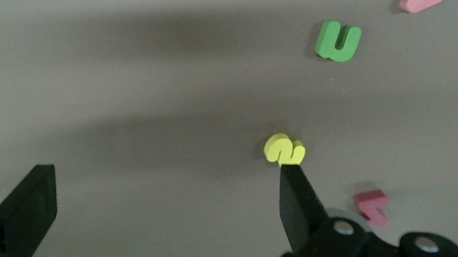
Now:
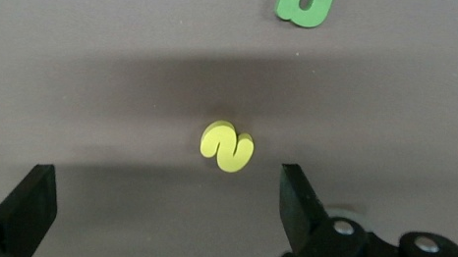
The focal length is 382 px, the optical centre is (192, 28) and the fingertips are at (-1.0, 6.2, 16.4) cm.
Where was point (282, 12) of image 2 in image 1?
[323, 52]
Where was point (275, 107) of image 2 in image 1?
[318, 120]
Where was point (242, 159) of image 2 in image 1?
[296, 161]
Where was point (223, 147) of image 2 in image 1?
[283, 153]
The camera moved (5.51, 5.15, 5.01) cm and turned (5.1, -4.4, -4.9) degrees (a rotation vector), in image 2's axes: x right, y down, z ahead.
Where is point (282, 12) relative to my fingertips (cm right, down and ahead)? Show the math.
Match in image 1: (323, 52)
Lens distortion: small
Without the rotation = (323, 52) rotated by (-5.1, 4.4, 4.9) degrees = (354, 101)
Disparity in y = 101 - 12 = 89 px
Pixels from centre = 101 - 28 = 73 px
Depth = (focal length · move down - pixels from centre · move ahead) / disparity = (382 · 5.15 - 73 · 5.01) / 89 = (1967.3 - 365.73) / 89 = 1601.57 / 89 = 18.0 cm
Right of the camera = (x - centre x) · depth / focal length = (282 - 192) · 18.0 / 382 = 4.2 cm
Down from the camera = (y - centre y) · depth / focal length = (12 - 28) · 18.0 / 382 = -0.8 cm
Offset = (right, down, depth) - fingertips = (4.2, -0.8, 18.0) - (-1.0, 6.2, 16.4) = (5.2, -7.0, 1.6) cm
Between the fingers? no
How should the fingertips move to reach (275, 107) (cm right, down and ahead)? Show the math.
Match in image 1: (318, 120)
Lens distortion: small
Without the rotation = (318, 120) rotated by (-5.1, 4.4, 4.9) degrees = (345, 173)
Disparity in x = 345 - 275 = 70 px
Pixels from centre = 345 - 192 = 153 px
Depth = (focal length · move right - pixels from centre · move ahead) / disparity = (382 · 5.51 - 153 · 5.01) / 70 = (2104.82 - 766.53) / 70 = 1338.29 / 70 = 19.1 cm
Right of the camera = (x - centre x) · depth / focal length = (275 - 192) · 19.1 / 382 = 4.2 cm
Down from the camera = (y - centre y) · depth / focal length = (107 - 28) · 19.1 / 382 = 4.0 cm
Offset = (right, down, depth) - fingertips = (4.2, 4.0, 19.1) - (-1.0, 6.2, 16.4) = (5.2, -2.2, 2.7) cm
Between the fingers? no
